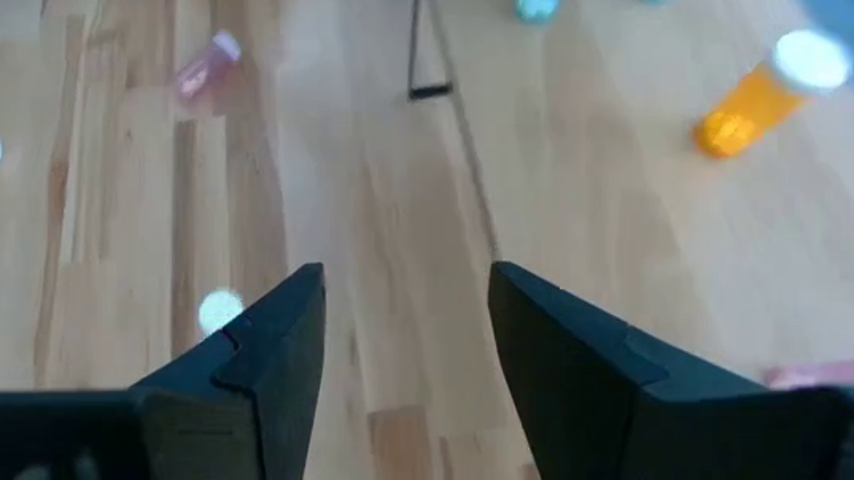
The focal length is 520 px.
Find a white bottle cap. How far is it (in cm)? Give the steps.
Position in the image: (810, 59)
Opposite edges: (784, 34), (835, 86)
Apparent span = √((835 - 784)² + (86 - 34)²) = 73 px
True span ≈ 2.6 cm
Depth = focal length · true span / apparent span = 520 · 2.6 / 73 = 18.5 cm
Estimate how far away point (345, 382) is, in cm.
35.1
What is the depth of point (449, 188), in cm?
40.4
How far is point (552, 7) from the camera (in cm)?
27.4
